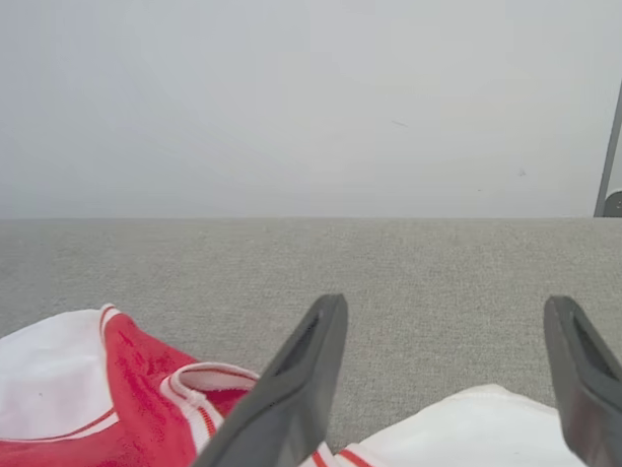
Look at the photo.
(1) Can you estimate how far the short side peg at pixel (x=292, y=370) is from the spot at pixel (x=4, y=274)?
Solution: This photo doesn't show any short side peg.
(2) How far does the white sleeve at pixel (x=461, y=456) lie from the point of view of this shot?
Solution: about 0.217m
